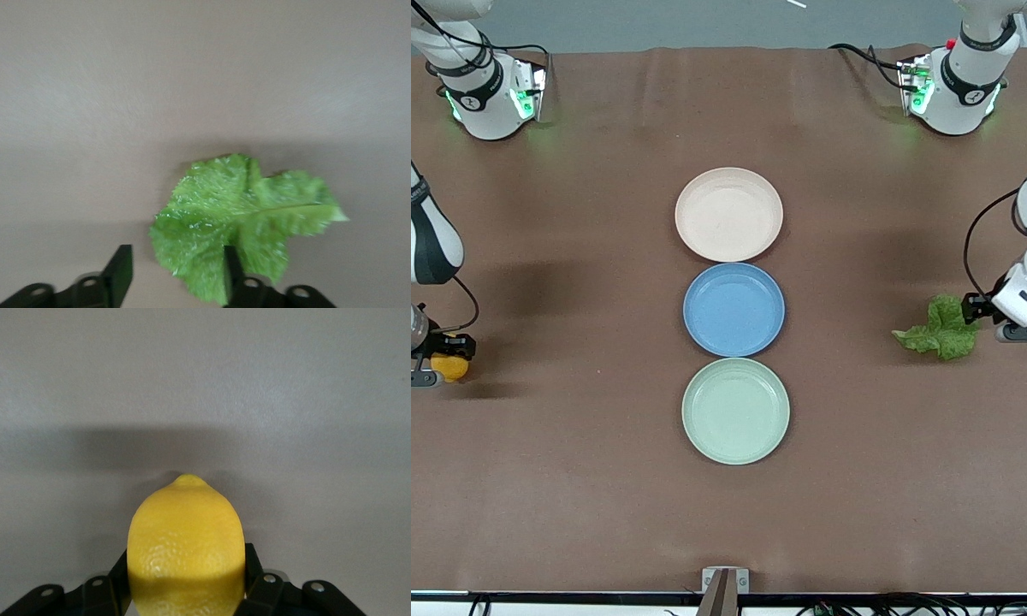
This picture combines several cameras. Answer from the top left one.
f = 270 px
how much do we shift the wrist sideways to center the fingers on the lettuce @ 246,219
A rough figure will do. right 5cm
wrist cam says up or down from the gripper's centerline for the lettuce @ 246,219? up
